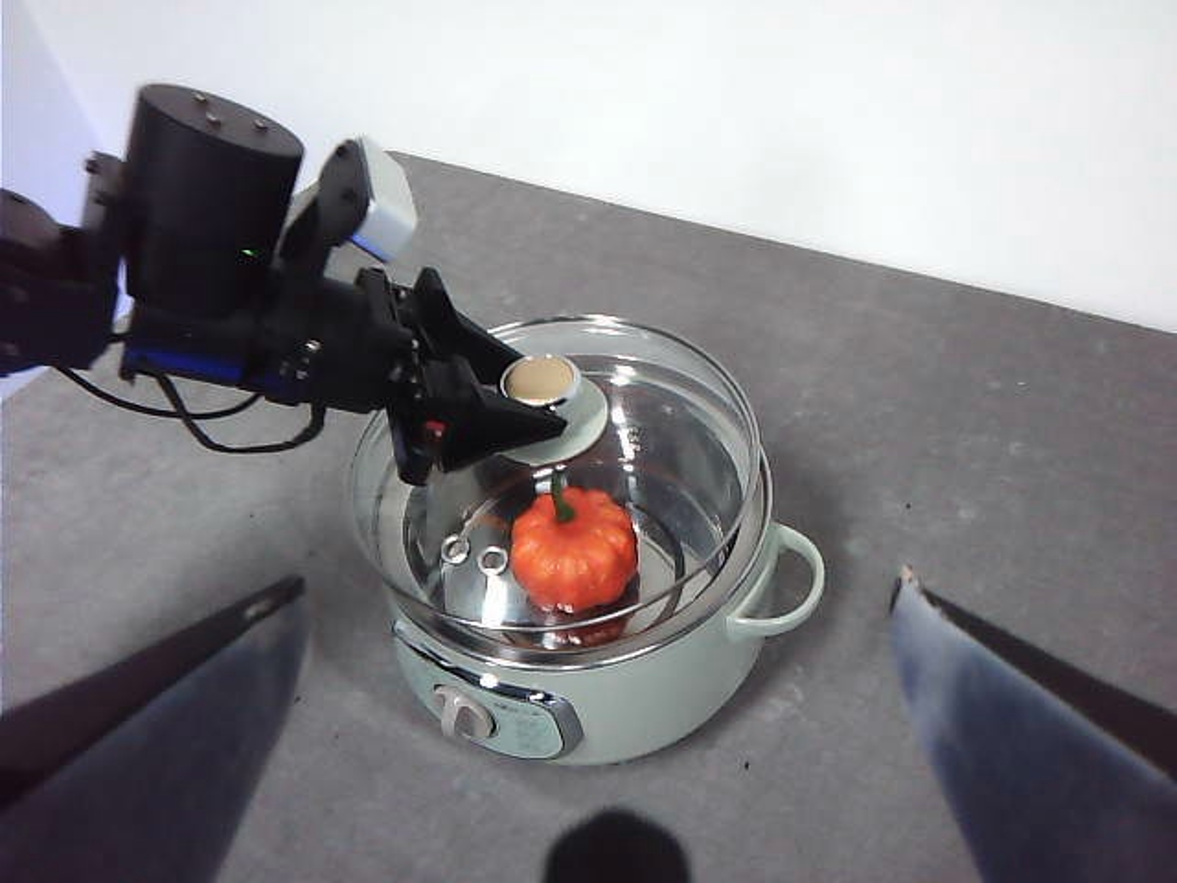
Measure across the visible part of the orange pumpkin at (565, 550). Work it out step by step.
Physical size ≈ 8.0 cm
Opposite edges: (512, 545), (638, 557)
Apparent size = sqrt((638 - 512)^2 + (557 - 545)^2) = 127 px
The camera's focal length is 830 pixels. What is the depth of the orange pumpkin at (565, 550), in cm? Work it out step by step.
Distance from the camera = focal length * physical size / apparent size = 830 * 8.0 / 127 = 52.3 cm
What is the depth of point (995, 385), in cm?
71.3
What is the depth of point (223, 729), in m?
0.10
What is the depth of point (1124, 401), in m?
0.69
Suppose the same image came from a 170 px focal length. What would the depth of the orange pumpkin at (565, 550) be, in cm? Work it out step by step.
Distance from the camera = focal length * physical size / apparent size = 170 * 8.0 / 127 = 10.7 cm
